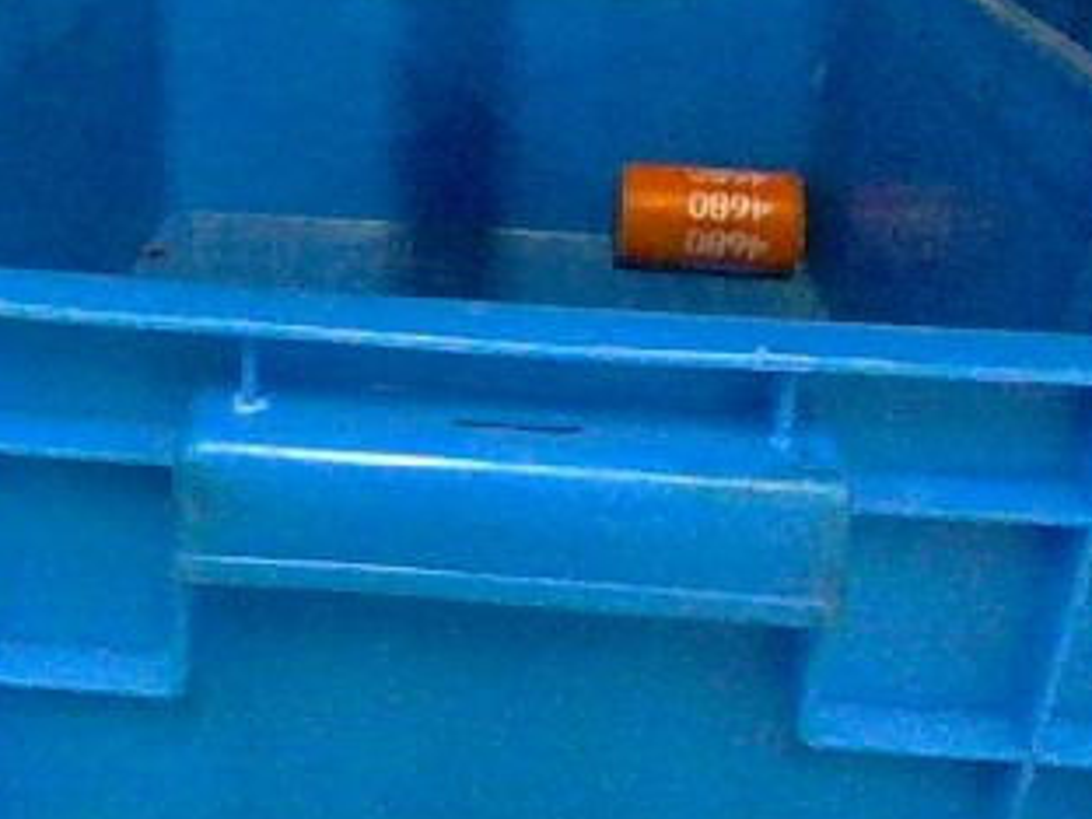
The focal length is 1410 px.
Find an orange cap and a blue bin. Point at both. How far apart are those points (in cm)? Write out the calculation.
Orange cap: pixel (684, 218), depth ≈ 60.1 cm
Blue bin: pixel (278, 183), depth ≈ 65.4 cm
Gap in the image plane ≈ 17.8 cm
Depth gap = 65.4 − 60.1 = 5.3 cm
Straight-line distance = √(gap in the image plane² + depth gap²) = √(17.8² + 5.3²) = 18.6 cm
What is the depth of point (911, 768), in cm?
25.0
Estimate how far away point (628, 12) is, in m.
0.62
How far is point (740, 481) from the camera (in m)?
0.21
